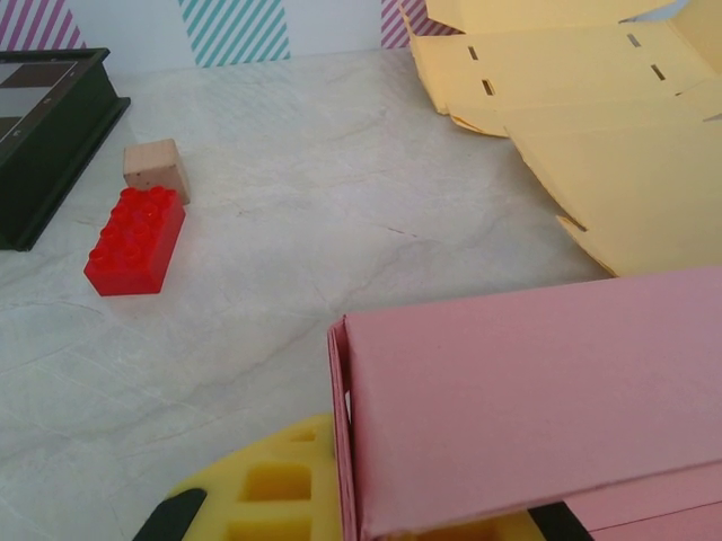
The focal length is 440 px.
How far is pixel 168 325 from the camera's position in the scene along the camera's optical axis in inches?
8.46

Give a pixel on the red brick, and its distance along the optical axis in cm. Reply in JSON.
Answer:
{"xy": [135, 239], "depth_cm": 22.7}

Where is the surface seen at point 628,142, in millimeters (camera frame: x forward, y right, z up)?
(305, 190, 90)

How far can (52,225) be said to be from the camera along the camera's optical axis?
10.53 inches

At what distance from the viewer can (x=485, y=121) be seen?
12.65 inches

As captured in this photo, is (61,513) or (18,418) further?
(18,418)

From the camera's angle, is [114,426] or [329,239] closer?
[114,426]

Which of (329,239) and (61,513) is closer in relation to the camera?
(61,513)

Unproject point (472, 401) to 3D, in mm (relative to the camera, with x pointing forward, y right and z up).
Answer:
(62, 17, -18)

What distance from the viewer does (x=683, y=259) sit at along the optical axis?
228 mm

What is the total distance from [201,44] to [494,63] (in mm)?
260

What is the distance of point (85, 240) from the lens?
257 mm

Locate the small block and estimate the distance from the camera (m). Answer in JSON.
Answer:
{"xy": [156, 167], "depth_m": 0.254}

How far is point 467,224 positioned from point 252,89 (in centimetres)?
23.5

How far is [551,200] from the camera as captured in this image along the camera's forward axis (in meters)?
0.269

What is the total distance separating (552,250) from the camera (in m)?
0.241

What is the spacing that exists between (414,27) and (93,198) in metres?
0.314

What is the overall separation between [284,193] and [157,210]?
77 mm

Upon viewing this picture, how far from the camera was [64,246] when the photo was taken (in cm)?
25.5

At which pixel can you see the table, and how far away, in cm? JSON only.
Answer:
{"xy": [339, 225], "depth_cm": 25.9}

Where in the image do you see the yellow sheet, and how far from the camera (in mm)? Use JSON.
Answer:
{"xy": [586, 147], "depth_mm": 303}
